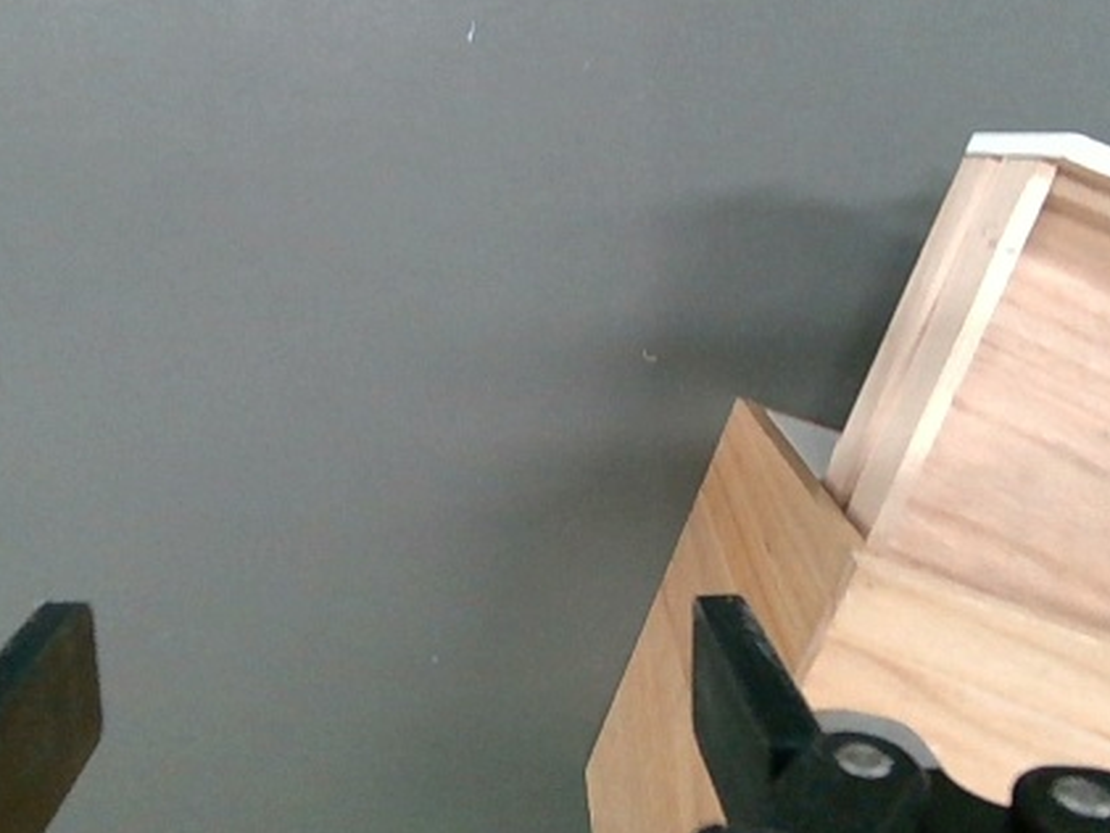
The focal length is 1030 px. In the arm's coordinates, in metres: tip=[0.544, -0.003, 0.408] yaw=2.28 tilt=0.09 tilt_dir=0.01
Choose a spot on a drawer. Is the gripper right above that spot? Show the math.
Drawer: at (1092, 428)
Going straight down, the gripper lands at: (491, 271)
Gap right in the image ~ 0.277 m
Gap up in the image ~ -0.058 m
Image right, in the arm's axes = (cos(yaw), sin(yaw)) = (cos(2.28), sin(2.28)) = (-0.651, 0.759)
Image up, in the arm's axes = (-sin(yaw), cos(yaw)) = (-0.759, -0.651)
Move = gap right * image right + gap up * image up = 0.277 * (-0.651, 0.759) + (-0.058) * (-0.759, -0.651) = (-0.136, 0.248) m
Goal = tip + move = (0.544, -0.003) + (-0.136, 0.248) = (0.408, 0.245) m
Distance to move = sqrt((-0.136)**2 + 0.248**2) = 0.283 m
Lined up (within 0.02 m)? 0.283 >= 0.02, so no
